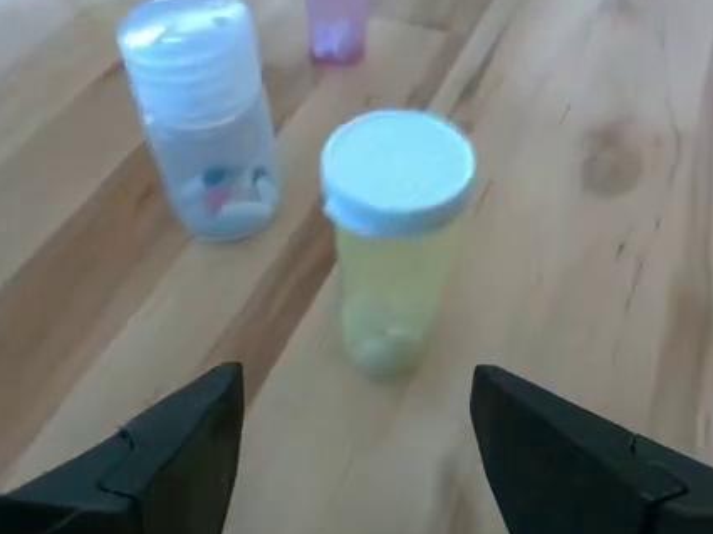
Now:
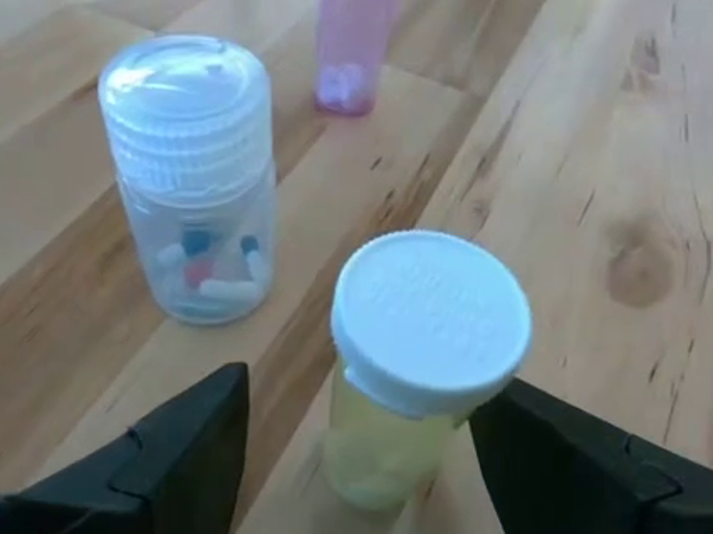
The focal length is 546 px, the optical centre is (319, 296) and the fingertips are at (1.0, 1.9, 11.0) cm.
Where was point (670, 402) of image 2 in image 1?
[635, 270]
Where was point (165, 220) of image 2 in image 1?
[183, 143]
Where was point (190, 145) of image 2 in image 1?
[196, 73]
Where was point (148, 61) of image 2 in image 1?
[159, 18]
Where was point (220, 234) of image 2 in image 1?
[232, 163]
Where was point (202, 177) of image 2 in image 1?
[209, 98]
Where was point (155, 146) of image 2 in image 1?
[169, 76]
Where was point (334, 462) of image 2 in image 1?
[348, 329]
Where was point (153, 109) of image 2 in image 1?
[165, 49]
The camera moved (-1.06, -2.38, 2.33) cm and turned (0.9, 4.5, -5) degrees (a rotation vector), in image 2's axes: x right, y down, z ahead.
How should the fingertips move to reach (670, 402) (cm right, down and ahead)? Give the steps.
In image 1: (635, 270)
Lens distortion: small
Corrected for the turn = (635, 270) rotated by (-0.9, -4.5, 5) degrees = (581, 304)
Parallax in y = 304 - 402 = -98 px
Pixels from centre = 304 - 296 = 8 px
Depth = (focal length * move down - pixels from centre * move ahead) / parallax = (546 * (-2.38) - 8 * 2.33) / (-98) = (-1299.48 - 18.64) / (-98) = -1318.12 / (-98) = 13.5 cm
Right of the camera = (x - centre x) * depth / focal length = (670 - 319) * 13.5 / 546 = 8.7 cm
Down from the camera = (y - centre y) * depth / focal length = (402 - 296) * 13.5 / 546 = 2.6 cm
Offset = (right, down, depth) - fingertips = (8.7, 2.6, 13.5) - (1.0, 1.9, 11.0) = (7.7, 0.7, 2.5) cm
Between the fingers? no
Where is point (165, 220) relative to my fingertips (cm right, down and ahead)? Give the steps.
In image 1: (183, 143)
Lens distortion: small
Corrected for the turn = (183, 143) rotated by (-0.9, -4.5, 5) degrees = (151, 136)
Parallax in y = 136 - 220 = -84 px
Pixels from centre = 136 - 296 = -160 px
Depth = (focal length * move down - pixels from centre * move ahead) / parallax = (546 * (-2.38) - (-160) * 2.33) / (-84) = (-1299.48 - (-372.8)) / (-84) = -926.68 / (-84) = 11.0 cm
Right of the camera = (x - centre x) * depth / focal length = (165 - 319) * 11.0 / 546 = -3.1 cm
Down from the camera = (y - centre y) * depth / focal length = (220 - 296) * 11.0 / 546 = -1.5 cm
Offset = (right, down, depth) - fingertips = (-3.1, -1.5, 11.0) - (1.0, 1.9, 11.0) = (-4.1, -3.4, 0.0) cm
Between the fingers? no
